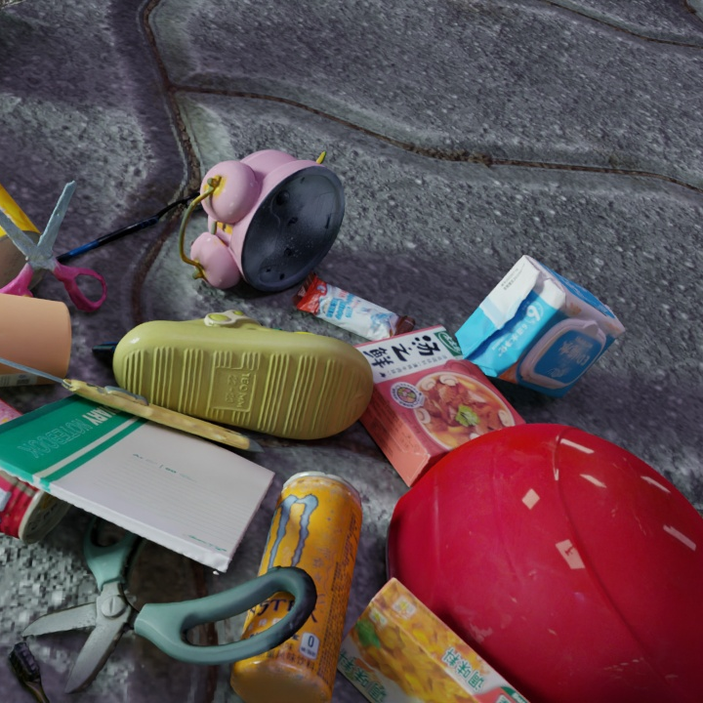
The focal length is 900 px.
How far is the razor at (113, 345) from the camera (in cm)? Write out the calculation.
Edge pixels: (92, 348), (258, 323)
Actual span across the line of sight ≈ 13.1 cm
Apparent span = sqrt((258 - 92)^2 + (348 - 323)^2) = 168 px
Depth = focal length * actual span / apparent span = 900 * 13.1 / 168 = 70.2 cm
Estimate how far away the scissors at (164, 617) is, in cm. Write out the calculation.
Edge pixels: (10, 656), (316, 589)
Actual span across the line of sight ≈ 18.4 cm
Apparent span = sqrt((316 - 10)^2 + (656 - 589)^2) = 313 px
Depth = focal length * actual span / apparent span = 900 * 18.4 / 313 = 52.9 cm
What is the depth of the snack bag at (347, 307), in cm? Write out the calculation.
Edge pixels: (304, 281), (410, 331)
Actual span across the line of sight ≈ 10.2 cm
Apparent span = sqrt((410 - 304)^2 + (331 - 281)^2) = 117 px
Depth = focal length * actual span / apparent span = 900 * 10.2 / 117 = 78.5 cm
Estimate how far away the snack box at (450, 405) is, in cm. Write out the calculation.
Edge pixels: (357, 344), (427, 469)
Actual span across the line of sight ≈ 11.4 cm
Apparent span = sqrt((427 - 357)^2 + (469 - 344)^2) = 143 px
Depth = focal length * actual span / apparent span = 900 * 11.4 / 143 = 71.7 cm
